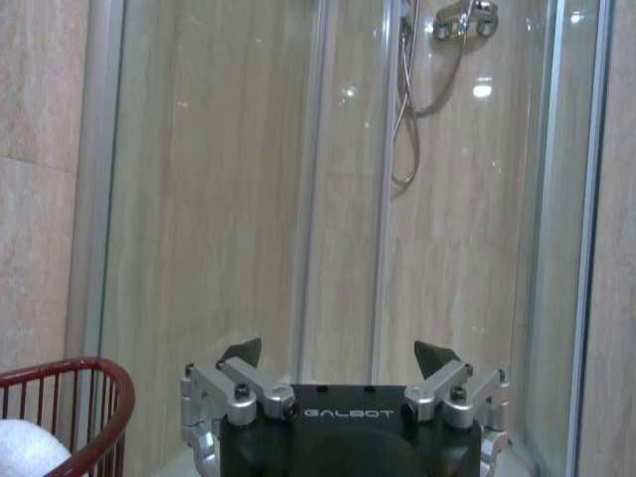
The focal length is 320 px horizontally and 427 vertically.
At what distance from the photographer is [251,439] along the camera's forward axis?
126 millimetres

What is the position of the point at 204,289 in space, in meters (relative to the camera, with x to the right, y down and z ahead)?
(-0.291, 0.085, 0.767)

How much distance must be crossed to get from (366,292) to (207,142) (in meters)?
0.522

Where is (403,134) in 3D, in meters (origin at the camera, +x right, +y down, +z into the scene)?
(0.289, -0.301, 1.209)

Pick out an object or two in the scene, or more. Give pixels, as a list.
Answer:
- round dark red wire basket (91, 386)

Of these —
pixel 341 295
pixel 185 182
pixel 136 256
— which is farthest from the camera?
pixel 185 182

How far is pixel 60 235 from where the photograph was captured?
0.509 metres

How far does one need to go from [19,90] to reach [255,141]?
0.579 m

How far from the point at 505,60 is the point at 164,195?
113.6 centimetres

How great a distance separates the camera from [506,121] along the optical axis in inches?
43.93

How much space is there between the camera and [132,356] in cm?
59.3

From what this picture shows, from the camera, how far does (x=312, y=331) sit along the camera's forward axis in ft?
1.473

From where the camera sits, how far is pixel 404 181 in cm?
120.1

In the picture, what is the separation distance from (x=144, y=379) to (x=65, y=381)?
0.512 ft

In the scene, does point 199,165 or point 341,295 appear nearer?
point 341,295

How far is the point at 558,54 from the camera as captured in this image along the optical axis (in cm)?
103.2

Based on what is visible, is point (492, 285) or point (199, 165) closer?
point (199, 165)

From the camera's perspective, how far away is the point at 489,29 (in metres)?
1.137
